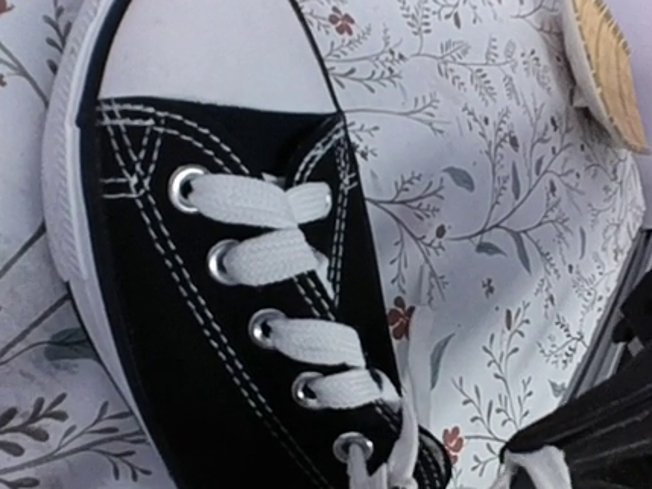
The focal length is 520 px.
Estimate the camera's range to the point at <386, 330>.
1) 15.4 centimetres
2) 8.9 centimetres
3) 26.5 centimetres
1

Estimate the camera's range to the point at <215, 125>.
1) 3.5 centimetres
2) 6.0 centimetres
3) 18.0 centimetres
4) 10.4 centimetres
4

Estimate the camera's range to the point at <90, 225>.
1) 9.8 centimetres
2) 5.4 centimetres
1

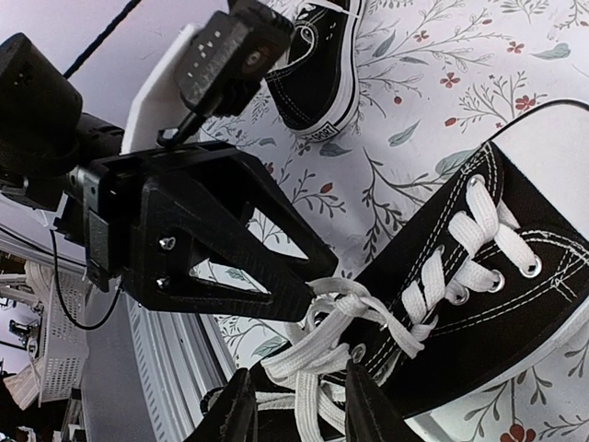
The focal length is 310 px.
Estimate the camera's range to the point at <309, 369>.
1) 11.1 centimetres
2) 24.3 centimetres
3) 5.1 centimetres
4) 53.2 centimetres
1

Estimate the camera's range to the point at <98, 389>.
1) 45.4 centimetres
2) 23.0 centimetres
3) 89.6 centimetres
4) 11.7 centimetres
1

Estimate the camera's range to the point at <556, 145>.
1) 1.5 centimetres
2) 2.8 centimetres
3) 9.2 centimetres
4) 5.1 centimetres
3

